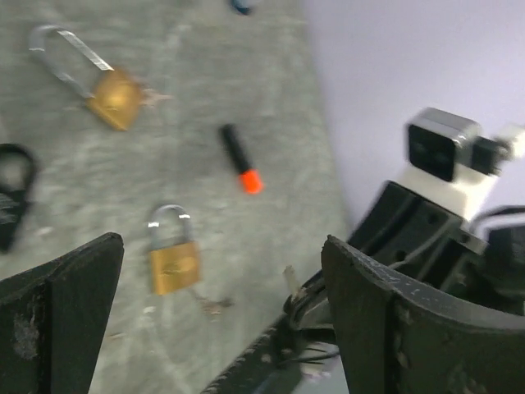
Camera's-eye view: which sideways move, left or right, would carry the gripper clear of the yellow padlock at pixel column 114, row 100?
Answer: right
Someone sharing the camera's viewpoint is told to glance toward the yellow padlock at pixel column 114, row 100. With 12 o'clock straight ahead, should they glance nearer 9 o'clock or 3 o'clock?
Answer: 9 o'clock
